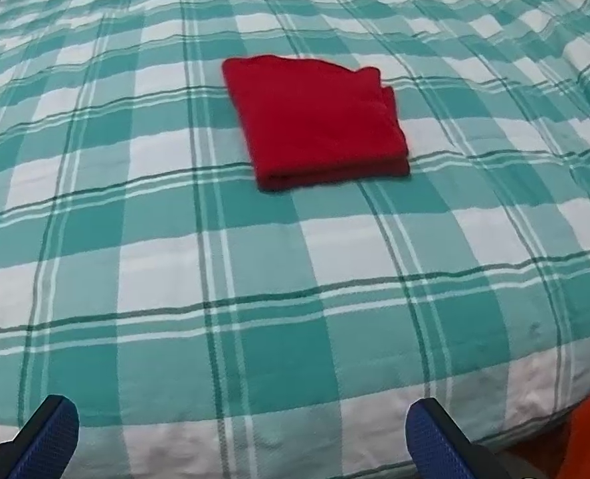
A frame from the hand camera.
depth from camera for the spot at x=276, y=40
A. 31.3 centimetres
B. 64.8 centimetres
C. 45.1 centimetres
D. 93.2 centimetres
B
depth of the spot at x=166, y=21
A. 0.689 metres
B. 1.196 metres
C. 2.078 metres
A
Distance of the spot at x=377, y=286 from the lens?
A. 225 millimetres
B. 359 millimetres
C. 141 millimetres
B
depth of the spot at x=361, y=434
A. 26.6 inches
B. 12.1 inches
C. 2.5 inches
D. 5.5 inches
B
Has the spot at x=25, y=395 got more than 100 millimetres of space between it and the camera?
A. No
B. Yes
B
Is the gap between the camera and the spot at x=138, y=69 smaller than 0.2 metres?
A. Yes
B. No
B
